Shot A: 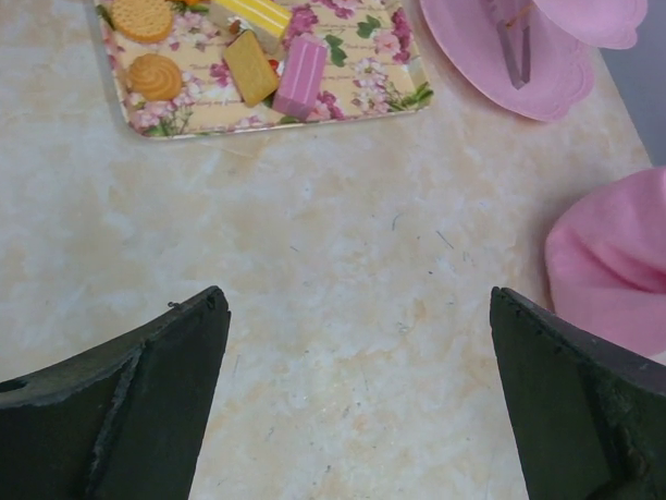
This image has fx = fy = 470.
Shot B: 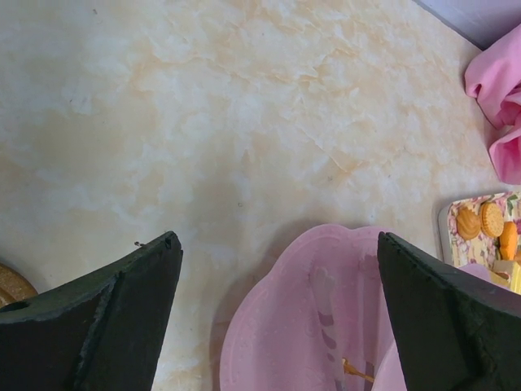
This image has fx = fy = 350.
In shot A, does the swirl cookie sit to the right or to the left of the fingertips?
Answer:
left
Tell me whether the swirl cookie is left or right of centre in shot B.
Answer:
right
